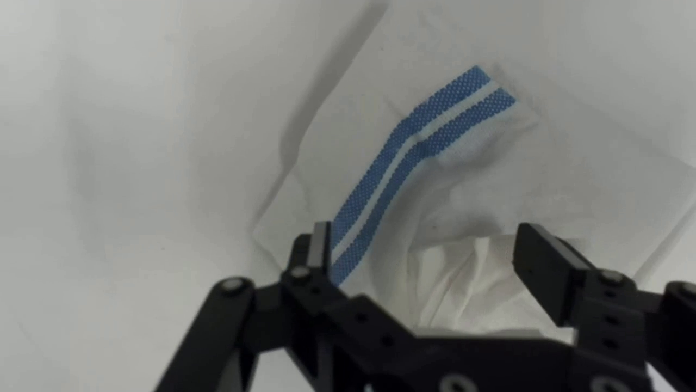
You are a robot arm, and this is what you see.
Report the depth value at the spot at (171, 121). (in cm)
22.0

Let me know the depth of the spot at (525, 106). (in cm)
20.6

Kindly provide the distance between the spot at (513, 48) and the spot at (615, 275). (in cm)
12.3

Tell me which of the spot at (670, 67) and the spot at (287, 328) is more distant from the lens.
spot at (670, 67)

